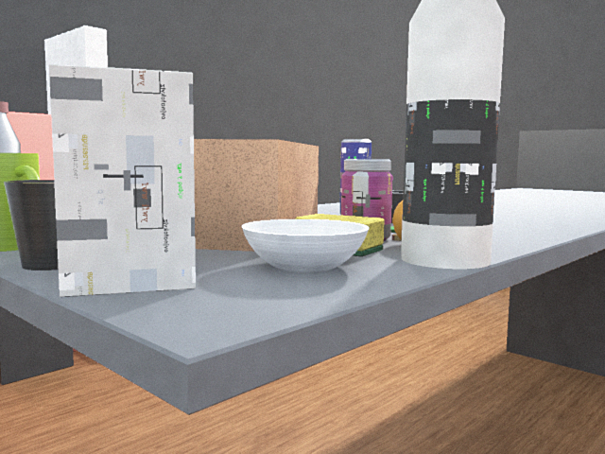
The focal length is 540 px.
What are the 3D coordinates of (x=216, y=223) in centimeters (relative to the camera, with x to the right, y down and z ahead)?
(-9.3, -0.4, 58.7)

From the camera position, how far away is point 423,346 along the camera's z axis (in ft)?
6.93

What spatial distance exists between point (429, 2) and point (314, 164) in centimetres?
35.9

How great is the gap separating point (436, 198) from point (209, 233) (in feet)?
0.81

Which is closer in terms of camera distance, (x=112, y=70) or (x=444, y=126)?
(x=112, y=70)

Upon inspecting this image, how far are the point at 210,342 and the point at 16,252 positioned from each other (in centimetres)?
36.7

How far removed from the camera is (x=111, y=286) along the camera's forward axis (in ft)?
1.29

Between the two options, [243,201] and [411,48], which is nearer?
[411,48]

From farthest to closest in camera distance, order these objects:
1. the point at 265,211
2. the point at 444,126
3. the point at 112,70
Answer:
the point at 265,211 → the point at 444,126 → the point at 112,70

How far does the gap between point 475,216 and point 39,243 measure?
392mm

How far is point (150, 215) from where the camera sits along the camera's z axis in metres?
0.40

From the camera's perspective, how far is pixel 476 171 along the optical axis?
1.618 ft

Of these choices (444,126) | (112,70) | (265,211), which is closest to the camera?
(112,70)

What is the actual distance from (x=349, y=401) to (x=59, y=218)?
4.574 feet

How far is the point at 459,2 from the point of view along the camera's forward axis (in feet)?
1.56

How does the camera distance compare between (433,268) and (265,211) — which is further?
(265,211)

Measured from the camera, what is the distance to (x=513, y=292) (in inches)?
79.96

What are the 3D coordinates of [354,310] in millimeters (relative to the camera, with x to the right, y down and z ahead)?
(36, 57, 366)

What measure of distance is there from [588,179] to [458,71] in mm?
1576

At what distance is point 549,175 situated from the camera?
1906 millimetres

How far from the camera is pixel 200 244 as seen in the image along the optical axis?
593mm

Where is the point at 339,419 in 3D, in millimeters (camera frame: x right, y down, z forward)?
(105, 542, 1514)

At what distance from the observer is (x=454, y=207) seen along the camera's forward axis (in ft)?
1.62
